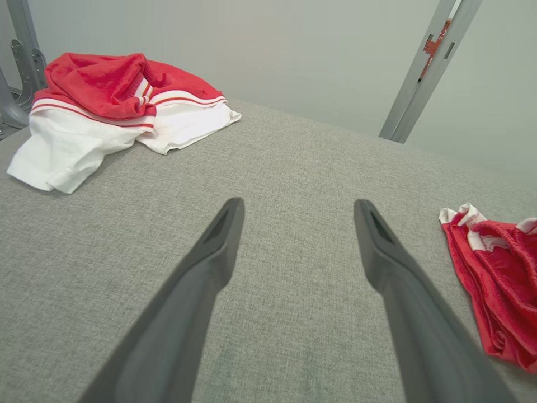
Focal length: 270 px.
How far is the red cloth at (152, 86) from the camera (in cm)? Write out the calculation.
Real size ≈ 19.3 cm
Opposite edges: (48, 85), (214, 88)
Size in pixels = sqrt((214 - 48)^2 + (88 - 85)^2) = 166 px
Depth = focal length * real size / size in pixels = 270 * 19.3 / 166 = 31.4 cm
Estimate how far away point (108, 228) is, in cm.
20.0
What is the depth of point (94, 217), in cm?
20.4
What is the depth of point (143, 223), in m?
0.208
